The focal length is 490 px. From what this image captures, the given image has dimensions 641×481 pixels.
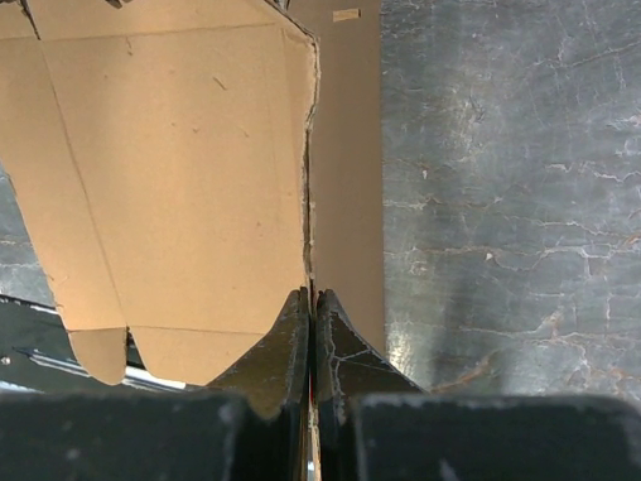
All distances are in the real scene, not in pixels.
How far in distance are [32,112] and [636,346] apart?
496mm

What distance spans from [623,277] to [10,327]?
55.3cm

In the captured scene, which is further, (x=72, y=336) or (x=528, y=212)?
(x=72, y=336)

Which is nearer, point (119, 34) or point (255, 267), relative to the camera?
point (119, 34)

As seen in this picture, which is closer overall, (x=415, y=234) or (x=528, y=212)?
(x=528, y=212)

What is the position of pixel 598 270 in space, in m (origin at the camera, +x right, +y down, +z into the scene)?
(0.200, 0.022, 0.352)

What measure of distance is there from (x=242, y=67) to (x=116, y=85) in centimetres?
9.6

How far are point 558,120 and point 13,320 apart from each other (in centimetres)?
51.5

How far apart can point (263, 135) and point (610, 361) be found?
0.321 m

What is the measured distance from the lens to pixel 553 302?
1.215ft

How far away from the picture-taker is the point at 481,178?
1.110ft

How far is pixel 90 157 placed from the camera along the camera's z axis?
383 mm

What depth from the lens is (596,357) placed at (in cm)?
38.6

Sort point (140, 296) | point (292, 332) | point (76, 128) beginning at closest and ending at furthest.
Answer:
1. point (292, 332)
2. point (76, 128)
3. point (140, 296)

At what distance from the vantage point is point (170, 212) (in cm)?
39.4

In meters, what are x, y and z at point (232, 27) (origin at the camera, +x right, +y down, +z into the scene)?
(-0.058, -0.140, 0.325)

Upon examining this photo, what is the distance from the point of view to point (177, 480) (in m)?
0.031

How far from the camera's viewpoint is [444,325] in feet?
1.303

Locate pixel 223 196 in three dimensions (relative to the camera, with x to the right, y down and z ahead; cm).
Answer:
(-7.4, -3.4, 38.0)

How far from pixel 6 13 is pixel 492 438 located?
421 millimetres

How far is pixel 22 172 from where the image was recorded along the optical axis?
397 millimetres

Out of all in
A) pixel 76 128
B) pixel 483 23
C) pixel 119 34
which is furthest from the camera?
pixel 76 128

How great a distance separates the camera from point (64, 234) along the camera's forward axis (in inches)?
16.50
